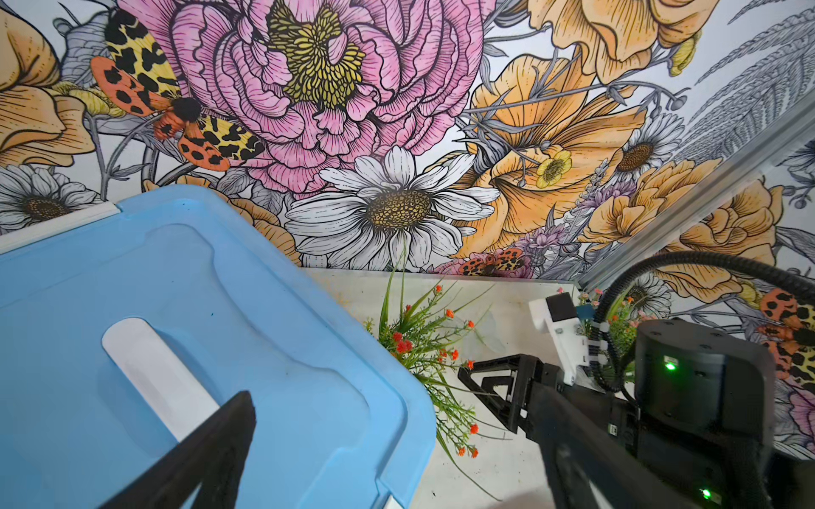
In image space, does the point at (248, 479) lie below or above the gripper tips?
below
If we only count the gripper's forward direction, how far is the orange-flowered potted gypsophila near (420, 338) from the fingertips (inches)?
6.3
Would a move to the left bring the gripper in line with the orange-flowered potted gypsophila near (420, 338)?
no
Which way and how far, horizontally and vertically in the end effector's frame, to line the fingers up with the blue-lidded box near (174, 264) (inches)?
left 7.3 / down 1.2
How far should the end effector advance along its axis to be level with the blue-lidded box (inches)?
5.6
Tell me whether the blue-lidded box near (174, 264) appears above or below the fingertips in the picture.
above
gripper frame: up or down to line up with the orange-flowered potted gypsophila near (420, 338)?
down
